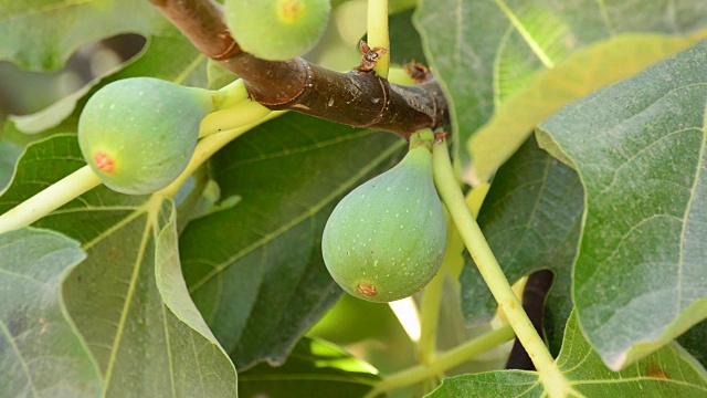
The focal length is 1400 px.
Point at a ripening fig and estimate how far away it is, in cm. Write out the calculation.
Location: (388, 232)
Edges: (355, 295), (429, 147)
Size in pixels = sqrt((429 - 355)^2 + (295 - 147)^2) = 165 px
Actual size: about 5.2 cm
Depth = focal length * actual size / size in pixels = 1400 * 5.2 / 165 = 44.1 cm
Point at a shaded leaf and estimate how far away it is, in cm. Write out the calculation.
Location: (641, 206)
Edges: (632, 360), (650, 69)
Size in pixels = sqrt((650 - 632)^2 + (360 - 69)^2) = 292 px
Actual size: about 8.8 cm
Depth = focal length * actual size / size in pixels = 1400 * 8.8 / 292 = 42.2 cm
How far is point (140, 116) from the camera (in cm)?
40.7
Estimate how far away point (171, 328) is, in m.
0.521
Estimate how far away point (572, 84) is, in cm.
37.2
